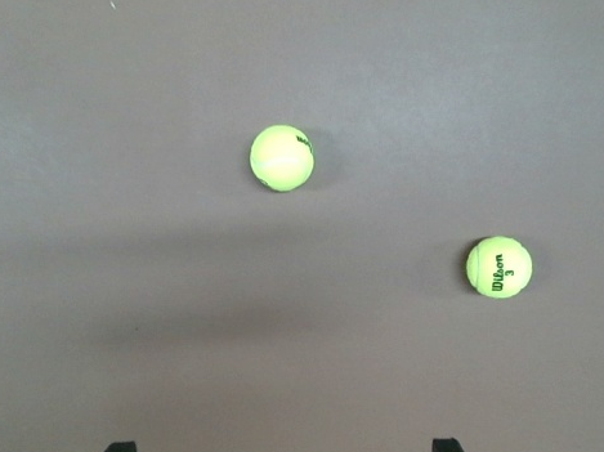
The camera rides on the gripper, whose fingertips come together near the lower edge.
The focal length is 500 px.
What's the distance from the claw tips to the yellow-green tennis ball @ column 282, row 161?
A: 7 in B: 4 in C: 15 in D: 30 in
C
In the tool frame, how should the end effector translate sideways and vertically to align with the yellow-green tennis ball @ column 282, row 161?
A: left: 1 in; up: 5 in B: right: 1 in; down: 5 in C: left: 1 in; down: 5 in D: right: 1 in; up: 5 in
A
